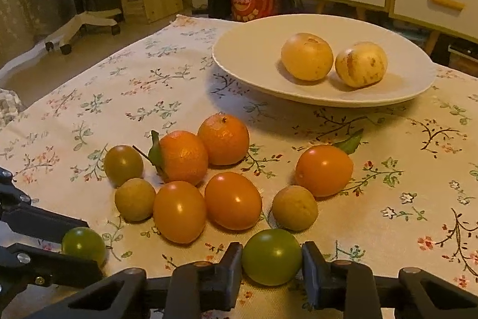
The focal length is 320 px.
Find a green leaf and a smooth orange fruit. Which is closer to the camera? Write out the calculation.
Green leaf: pixel (349, 142), depth ~ 23.4 cm
Smooth orange fruit: pixel (233, 200), depth ~ 17.1 cm
Depths: 17.1 < 23.4
Closer: smooth orange fruit
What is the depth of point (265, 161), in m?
0.23
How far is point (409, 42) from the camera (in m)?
0.30
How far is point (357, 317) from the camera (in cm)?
6.7
